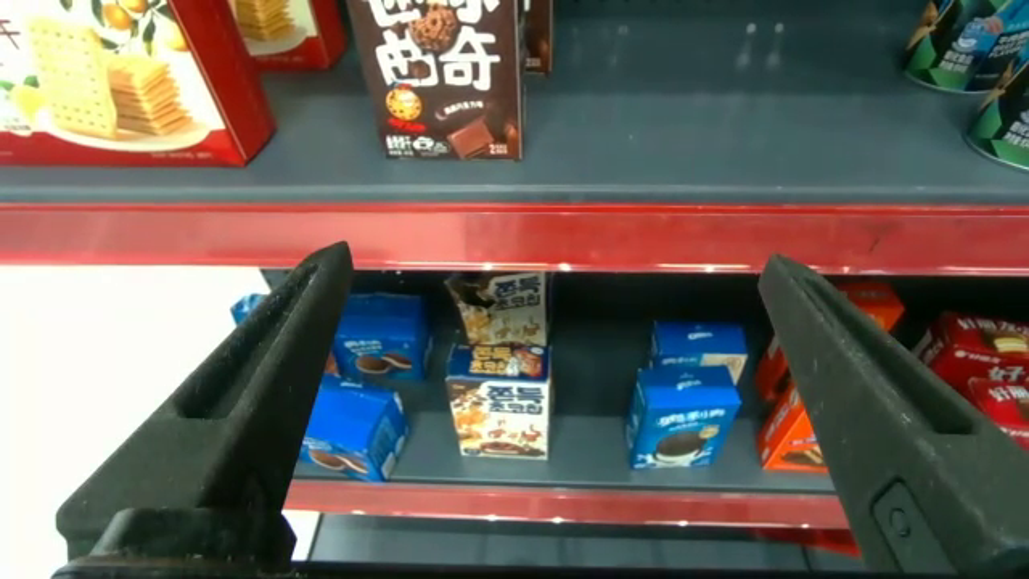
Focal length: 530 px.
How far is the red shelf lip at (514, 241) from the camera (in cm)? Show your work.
True span ≈ 3.9 cm
Edges: (514, 204), (514, 268)
Span in pixels = 268 − 204 = 64 px
Depth = focal length × true span ÷ span in pixels = 530 × 3.9 ÷ 64 = 32.3 cm
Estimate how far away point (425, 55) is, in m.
0.29
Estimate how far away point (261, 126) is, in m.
0.35
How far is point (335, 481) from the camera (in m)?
0.64
